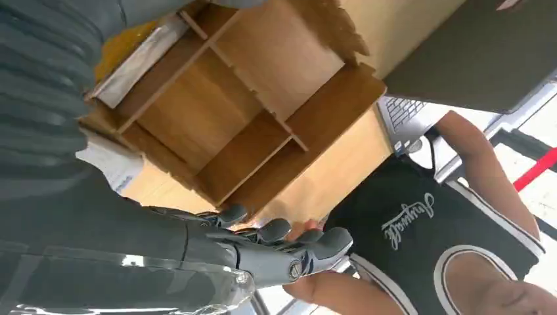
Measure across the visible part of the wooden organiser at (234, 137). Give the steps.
Actual size ≈ 15.4 cm
Edge pixels: (175, 44), (303, 169)
Apparent size = √((303 − 175)² + (169 − 44)²) = 179 px
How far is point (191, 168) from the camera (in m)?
0.289
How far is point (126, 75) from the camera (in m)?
0.225
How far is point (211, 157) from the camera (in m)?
0.294
